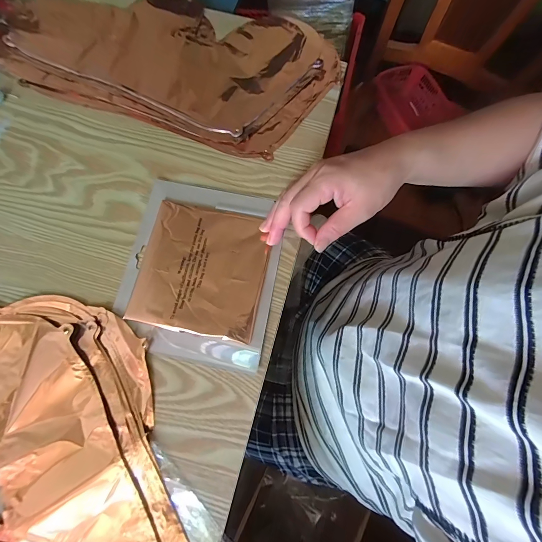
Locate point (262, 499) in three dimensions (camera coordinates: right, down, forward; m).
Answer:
(-0.024, 0.572, 0.773)

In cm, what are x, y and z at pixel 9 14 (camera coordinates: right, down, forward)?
(-37.5, -36.7, 39.0)

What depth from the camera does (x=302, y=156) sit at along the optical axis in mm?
366

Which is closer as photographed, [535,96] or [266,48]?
[535,96]

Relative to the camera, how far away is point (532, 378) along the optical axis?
179mm

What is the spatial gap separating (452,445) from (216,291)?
0.750 ft

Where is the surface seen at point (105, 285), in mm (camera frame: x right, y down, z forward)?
(-184, 15, 321)

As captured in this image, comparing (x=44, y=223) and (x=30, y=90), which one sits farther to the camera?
(x=30, y=90)

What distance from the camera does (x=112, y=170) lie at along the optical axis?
0.35m

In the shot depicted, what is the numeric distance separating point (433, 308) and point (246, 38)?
43.1cm

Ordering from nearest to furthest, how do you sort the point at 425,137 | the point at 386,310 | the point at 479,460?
the point at 479,460 < the point at 425,137 < the point at 386,310

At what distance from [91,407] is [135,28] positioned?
500mm

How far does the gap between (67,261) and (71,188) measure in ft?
0.31

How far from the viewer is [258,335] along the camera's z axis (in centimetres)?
31.1

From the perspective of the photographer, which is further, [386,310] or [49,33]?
[49,33]

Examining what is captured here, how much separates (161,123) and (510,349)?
0.42 m

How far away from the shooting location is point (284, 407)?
47.5 cm

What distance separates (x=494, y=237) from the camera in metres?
0.25

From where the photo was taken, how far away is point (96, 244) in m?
0.33

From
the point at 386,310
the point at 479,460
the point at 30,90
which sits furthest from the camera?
the point at 30,90

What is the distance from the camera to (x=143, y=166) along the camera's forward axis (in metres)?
0.36

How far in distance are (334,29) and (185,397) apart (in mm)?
853

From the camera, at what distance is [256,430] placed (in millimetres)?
478
